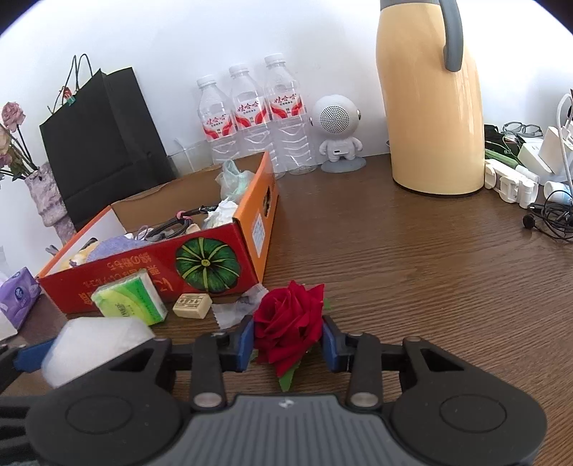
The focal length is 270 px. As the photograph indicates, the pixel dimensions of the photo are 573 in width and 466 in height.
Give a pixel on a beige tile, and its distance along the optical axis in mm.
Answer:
[192, 305], 221 mm

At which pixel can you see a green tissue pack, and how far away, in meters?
(129, 298), 0.209 meters

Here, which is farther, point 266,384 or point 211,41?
point 211,41

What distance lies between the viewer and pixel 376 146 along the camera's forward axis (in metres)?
0.467

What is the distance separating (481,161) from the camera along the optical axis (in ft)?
0.851

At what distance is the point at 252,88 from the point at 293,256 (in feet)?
1.042

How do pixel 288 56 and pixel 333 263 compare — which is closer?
pixel 333 263

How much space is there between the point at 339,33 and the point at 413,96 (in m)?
0.243

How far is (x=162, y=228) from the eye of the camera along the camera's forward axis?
15.57 inches

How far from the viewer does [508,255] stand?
18.3cm

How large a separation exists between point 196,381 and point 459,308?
0.588 feet

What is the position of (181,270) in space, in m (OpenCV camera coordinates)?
(-0.093, 0.011, 0.222)

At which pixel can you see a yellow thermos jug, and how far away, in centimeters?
(433, 108), 23.3 centimeters

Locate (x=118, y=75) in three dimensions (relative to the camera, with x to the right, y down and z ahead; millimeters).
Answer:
(-313, -338, 329)

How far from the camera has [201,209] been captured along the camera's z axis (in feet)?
1.251

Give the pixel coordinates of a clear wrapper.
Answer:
[236, 308]

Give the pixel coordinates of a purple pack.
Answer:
[18,298]

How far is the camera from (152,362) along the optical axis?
0.069m

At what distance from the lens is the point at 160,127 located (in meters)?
0.459

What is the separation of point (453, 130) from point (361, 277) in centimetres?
21.0

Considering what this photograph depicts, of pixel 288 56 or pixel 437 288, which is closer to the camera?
pixel 437 288

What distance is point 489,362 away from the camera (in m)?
0.122
